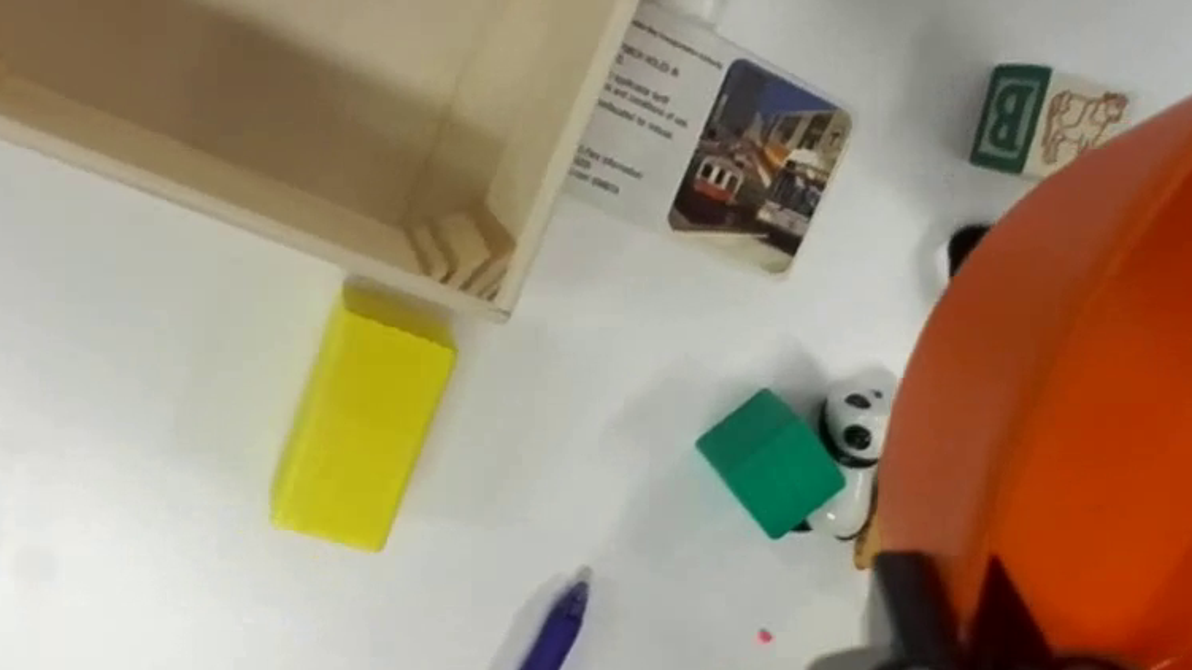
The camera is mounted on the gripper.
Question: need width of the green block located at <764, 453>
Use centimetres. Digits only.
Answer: 3.9

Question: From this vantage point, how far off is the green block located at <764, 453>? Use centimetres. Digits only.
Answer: 34.0

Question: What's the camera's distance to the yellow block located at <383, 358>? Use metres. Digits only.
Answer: 0.290

